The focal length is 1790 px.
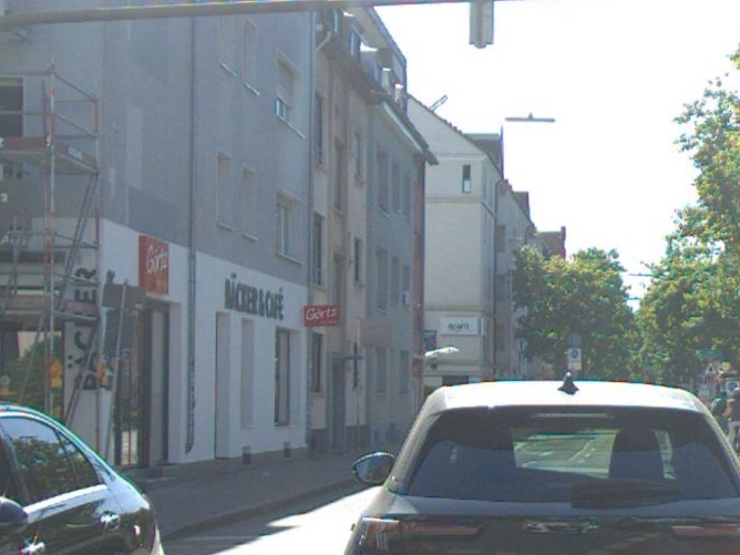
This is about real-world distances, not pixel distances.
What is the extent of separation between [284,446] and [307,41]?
9294mm

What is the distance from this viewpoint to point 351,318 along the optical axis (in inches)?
1973

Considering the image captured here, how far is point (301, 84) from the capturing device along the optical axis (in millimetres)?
42531

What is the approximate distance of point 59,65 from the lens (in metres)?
27.2

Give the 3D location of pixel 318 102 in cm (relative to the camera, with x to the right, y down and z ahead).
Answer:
(-125, -420, 4616)

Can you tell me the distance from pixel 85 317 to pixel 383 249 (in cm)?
3075

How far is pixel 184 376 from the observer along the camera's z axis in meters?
31.4

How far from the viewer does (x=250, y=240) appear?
36.6 metres

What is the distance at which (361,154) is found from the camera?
2078 inches

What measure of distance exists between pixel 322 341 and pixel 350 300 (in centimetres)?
357

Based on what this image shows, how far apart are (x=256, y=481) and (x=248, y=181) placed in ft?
22.2

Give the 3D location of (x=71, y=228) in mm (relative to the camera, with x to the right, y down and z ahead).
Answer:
(-4261, -652, 26998)

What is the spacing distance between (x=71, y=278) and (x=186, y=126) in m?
5.53

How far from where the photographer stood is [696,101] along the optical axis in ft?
222

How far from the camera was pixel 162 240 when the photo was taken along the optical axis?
29.9 metres

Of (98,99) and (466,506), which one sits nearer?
(466,506)

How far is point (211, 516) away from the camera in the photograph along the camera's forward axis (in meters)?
24.5

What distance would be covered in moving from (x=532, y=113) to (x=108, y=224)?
2355 centimetres

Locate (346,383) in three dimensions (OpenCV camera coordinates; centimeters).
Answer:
(-64, 274, 4887)
